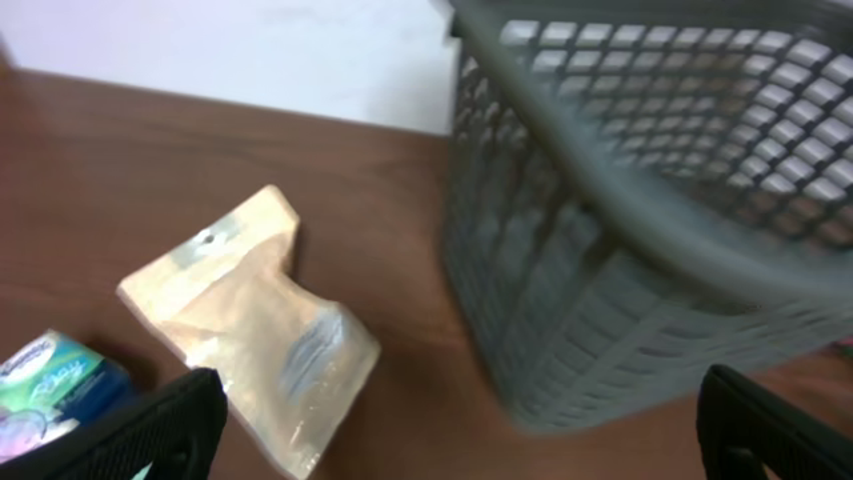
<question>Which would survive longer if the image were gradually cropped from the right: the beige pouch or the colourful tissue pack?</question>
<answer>the colourful tissue pack</answer>
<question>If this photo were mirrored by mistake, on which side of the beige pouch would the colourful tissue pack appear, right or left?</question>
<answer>right</answer>
